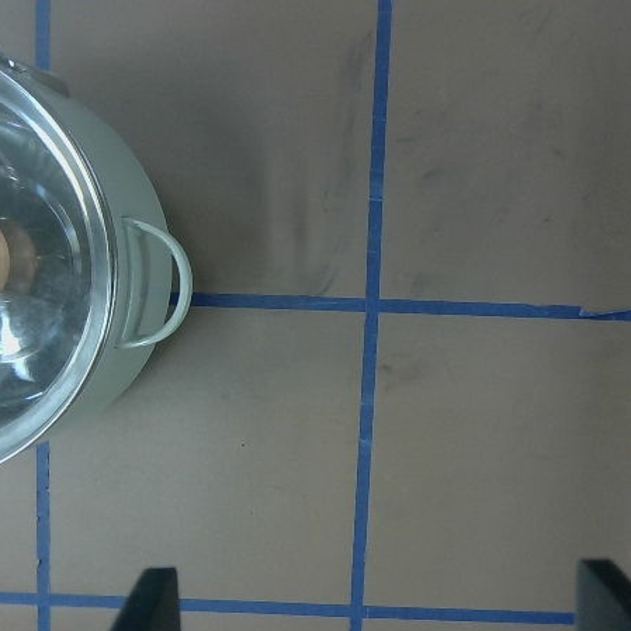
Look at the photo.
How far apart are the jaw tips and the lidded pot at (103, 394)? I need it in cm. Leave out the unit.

27.7

